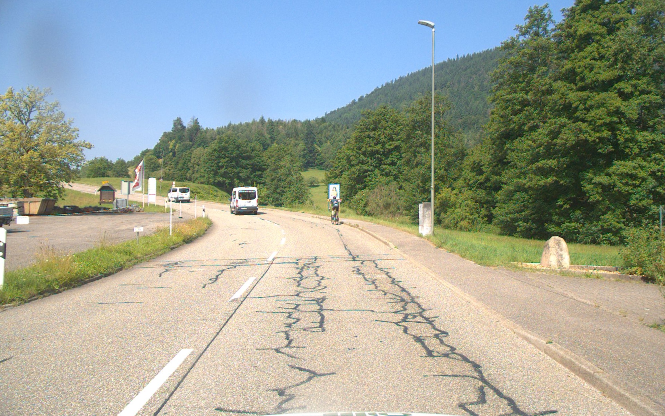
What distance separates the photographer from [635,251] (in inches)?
535

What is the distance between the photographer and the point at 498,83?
185ft

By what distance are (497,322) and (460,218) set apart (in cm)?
5708

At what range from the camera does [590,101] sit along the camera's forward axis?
40.4 metres

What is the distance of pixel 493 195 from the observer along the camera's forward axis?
61256 millimetres

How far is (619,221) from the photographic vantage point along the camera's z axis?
40.8 meters

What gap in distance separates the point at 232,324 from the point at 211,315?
0.76m

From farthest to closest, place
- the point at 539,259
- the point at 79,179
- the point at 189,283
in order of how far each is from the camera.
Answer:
the point at 79,179, the point at 539,259, the point at 189,283

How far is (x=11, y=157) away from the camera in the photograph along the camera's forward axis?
4562 centimetres

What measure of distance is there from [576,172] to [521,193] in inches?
271

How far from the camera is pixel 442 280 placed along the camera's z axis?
10.6m

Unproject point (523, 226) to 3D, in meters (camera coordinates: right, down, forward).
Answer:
(16.21, 1.80, 49.00)

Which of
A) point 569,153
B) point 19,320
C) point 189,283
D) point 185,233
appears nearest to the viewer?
point 19,320

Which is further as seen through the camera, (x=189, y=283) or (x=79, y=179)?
(x=79, y=179)

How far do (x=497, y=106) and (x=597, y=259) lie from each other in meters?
49.2

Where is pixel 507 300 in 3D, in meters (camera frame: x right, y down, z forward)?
(2.50, 1.35, 8.27)

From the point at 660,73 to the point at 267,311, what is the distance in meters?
42.0

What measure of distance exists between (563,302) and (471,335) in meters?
2.38

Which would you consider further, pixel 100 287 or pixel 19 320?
pixel 100 287

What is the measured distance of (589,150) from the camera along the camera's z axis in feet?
141

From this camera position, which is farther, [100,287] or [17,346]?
[100,287]

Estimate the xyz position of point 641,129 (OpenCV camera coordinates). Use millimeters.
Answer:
(22143, -5202, 40747)

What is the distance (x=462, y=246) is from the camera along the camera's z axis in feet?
51.7
